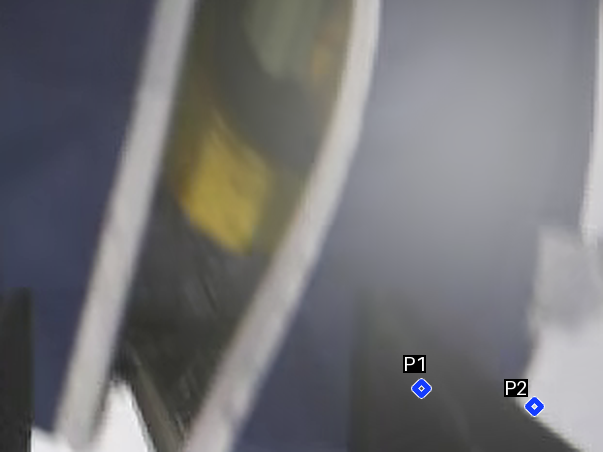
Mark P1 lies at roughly 10 centimetres from the camera.
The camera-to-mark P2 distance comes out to 38 centimetres.
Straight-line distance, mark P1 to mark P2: 29 centimetres.
